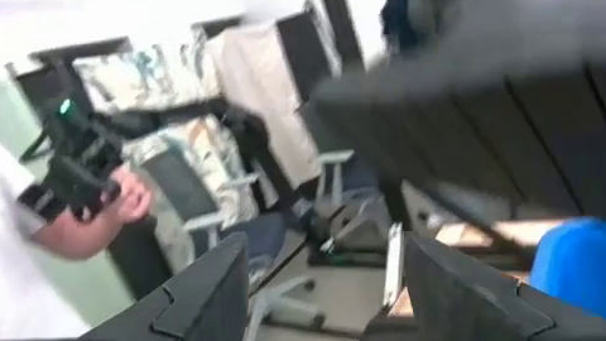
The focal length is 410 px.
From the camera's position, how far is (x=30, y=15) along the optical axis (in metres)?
3.13

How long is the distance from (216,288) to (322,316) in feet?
7.66

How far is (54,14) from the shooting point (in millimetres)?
3250

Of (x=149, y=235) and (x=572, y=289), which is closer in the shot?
(x=572, y=289)

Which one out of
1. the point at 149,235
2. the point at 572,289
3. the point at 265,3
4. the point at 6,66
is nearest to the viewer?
the point at 572,289

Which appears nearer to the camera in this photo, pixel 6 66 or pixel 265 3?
pixel 6 66

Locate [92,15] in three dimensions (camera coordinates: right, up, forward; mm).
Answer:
(-1766, 1298, 3427)

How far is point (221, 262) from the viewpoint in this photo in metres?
0.08

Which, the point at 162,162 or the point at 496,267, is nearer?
the point at 496,267

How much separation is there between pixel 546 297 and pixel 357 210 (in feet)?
10.16

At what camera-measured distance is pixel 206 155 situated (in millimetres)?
2799

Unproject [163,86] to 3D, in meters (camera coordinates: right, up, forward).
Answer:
(-0.889, 0.534, 2.612)

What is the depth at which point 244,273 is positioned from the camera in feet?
0.30

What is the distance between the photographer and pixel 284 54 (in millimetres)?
3567

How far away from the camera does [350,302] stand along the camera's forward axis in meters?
2.38

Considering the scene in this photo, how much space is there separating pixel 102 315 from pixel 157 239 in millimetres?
486

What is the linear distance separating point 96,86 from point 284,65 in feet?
5.67

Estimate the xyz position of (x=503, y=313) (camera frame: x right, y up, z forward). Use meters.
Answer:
(0.032, -0.023, 0.066)

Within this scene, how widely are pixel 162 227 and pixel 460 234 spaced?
5.885ft

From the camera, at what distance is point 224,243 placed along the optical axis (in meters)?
0.09

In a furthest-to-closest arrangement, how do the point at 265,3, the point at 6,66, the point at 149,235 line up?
the point at 265,3, the point at 149,235, the point at 6,66

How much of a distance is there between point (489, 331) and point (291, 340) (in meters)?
2.31

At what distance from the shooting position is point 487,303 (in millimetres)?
70
